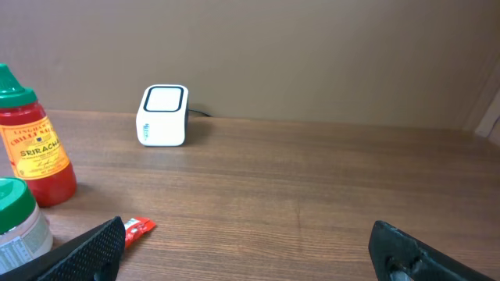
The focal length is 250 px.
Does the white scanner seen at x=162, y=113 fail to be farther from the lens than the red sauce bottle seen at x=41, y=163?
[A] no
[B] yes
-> A
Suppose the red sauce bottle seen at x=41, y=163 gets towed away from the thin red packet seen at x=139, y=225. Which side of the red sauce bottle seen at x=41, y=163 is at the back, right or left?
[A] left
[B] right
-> B
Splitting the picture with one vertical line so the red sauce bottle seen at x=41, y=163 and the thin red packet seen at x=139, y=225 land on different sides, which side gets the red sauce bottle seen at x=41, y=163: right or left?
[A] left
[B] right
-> A
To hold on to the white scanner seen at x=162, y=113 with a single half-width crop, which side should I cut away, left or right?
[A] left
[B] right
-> B
